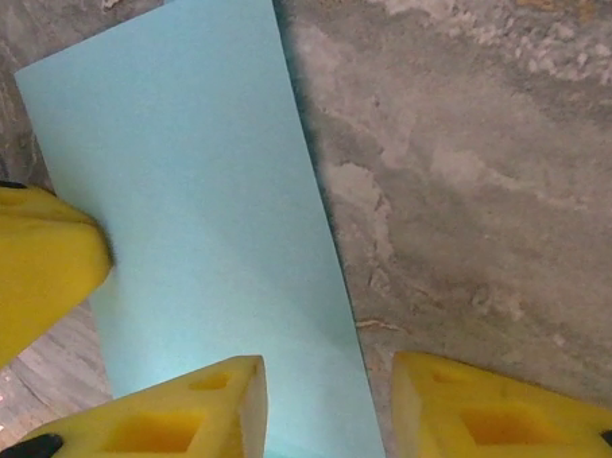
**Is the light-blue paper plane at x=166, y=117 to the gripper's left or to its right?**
left

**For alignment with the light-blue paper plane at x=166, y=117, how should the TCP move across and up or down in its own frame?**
3.4 cm to the left, then 3.7 cm up

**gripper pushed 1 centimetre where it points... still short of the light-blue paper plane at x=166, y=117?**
yep

